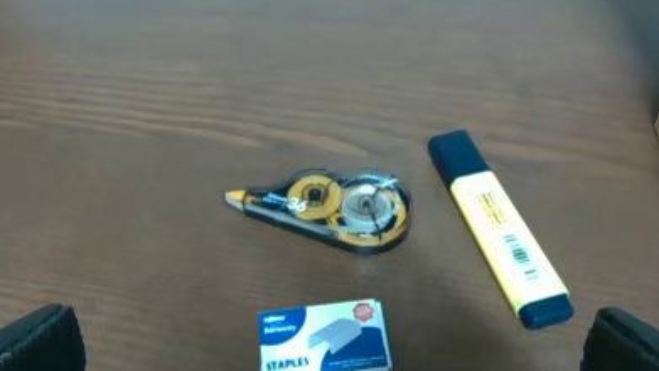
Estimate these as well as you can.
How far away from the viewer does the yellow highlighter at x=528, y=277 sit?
Close to 24.3 cm.
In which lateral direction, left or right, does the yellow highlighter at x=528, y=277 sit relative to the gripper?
Looks like right.
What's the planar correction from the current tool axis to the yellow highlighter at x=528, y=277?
Move the gripper 8.9 cm to the right and 8.8 cm down.
